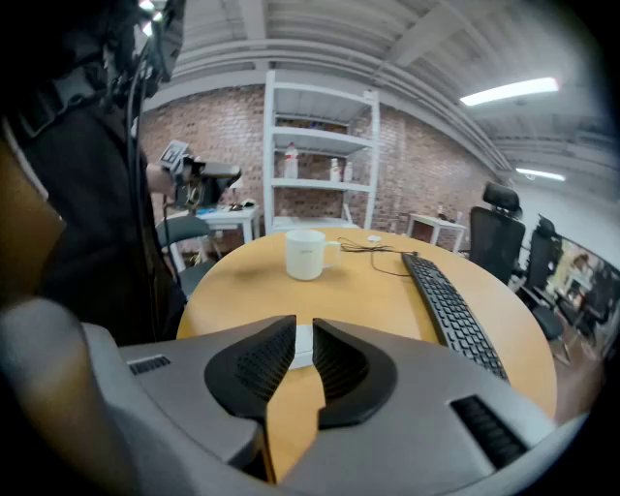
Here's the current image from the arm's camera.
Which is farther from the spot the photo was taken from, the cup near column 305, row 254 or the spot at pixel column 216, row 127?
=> the spot at pixel column 216, row 127
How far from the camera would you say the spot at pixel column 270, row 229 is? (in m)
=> 1.183 meters
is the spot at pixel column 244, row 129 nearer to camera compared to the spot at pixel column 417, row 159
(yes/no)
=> yes
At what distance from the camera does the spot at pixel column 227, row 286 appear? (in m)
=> 0.284 meters
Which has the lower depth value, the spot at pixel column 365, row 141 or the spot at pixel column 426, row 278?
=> the spot at pixel column 426, row 278
